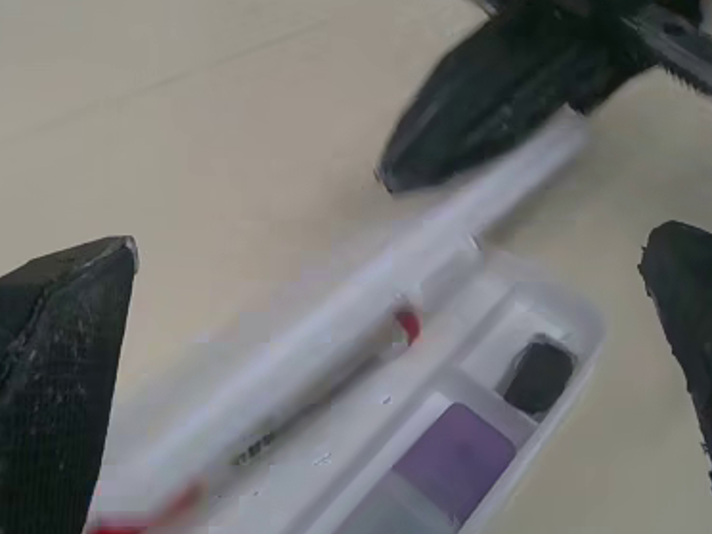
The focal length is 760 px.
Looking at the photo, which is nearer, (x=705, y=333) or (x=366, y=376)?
(x=705, y=333)

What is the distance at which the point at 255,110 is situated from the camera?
0.364m

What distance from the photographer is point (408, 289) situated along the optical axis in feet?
0.977

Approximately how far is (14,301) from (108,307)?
18 millimetres

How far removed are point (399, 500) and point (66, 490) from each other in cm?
17.5

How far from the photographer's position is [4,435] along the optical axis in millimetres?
64

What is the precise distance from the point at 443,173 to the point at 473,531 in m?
0.108

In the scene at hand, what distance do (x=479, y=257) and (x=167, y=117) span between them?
15.8 centimetres

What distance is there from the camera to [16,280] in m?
0.080

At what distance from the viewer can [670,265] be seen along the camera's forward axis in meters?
0.098

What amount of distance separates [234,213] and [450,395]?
0.373ft

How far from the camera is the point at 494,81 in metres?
0.207

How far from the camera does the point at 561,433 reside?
0.268m

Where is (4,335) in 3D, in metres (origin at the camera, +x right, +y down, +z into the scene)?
(-0.033, 0.006, 0.070)

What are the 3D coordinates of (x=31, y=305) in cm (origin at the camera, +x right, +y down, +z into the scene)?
(-3.2, 0.4, 7.4)

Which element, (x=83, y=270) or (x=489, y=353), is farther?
(x=489, y=353)

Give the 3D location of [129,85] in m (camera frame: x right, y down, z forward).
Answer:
(-0.112, -0.089, 0.362)

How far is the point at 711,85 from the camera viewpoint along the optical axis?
194 mm

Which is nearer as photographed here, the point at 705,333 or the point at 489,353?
the point at 705,333

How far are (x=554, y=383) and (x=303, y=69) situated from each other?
8.40 inches

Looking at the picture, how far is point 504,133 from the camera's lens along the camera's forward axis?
0.680 feet
